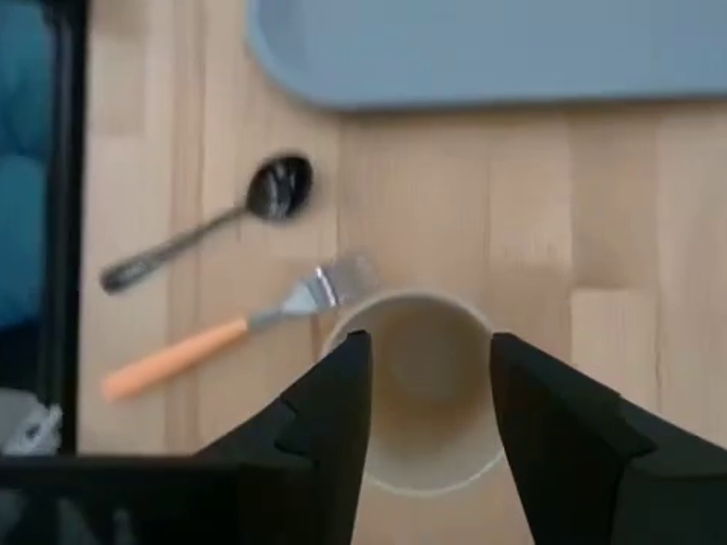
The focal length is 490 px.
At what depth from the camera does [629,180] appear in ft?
0.899

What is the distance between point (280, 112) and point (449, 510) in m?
0.258

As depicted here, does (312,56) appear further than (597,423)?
Yes

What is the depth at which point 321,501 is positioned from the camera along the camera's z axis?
0.068 metres

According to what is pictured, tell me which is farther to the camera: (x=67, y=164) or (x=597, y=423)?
(x=67, y=164)

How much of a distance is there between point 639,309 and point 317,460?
0.848 ft

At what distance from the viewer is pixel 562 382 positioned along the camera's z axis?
0.261ft

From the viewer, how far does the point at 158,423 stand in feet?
0.954

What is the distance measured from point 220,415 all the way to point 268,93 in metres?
0.204

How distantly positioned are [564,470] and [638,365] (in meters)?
0.229

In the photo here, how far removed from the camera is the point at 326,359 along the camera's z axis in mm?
90

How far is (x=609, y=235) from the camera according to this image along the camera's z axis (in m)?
0.275

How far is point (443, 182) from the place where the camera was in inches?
11.68

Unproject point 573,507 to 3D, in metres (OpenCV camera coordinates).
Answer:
(0.030, 0.034, 0.069)

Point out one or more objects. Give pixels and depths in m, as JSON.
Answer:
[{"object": "cup", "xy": [417, 364], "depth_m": 0.267}]

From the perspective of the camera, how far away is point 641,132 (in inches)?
10.75

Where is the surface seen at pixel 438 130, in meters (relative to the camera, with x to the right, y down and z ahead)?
(0.046, -0.086, 0.298)

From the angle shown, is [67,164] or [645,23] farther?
[67,164]
